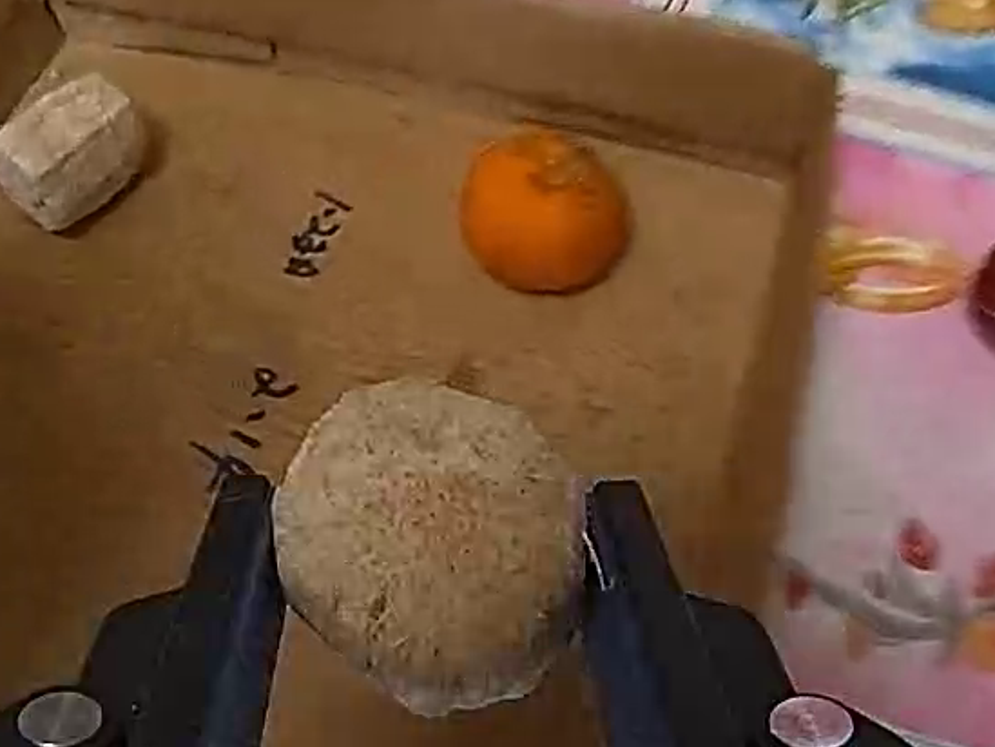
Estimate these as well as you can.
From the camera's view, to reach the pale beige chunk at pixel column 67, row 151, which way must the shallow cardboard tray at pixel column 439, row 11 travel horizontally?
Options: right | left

left

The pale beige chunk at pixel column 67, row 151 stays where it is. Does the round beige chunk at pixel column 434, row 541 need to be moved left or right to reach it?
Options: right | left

left

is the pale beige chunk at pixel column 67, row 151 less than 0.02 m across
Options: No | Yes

No

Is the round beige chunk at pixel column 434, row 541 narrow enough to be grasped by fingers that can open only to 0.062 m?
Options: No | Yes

Yes

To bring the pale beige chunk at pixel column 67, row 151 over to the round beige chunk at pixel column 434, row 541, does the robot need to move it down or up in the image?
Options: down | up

down

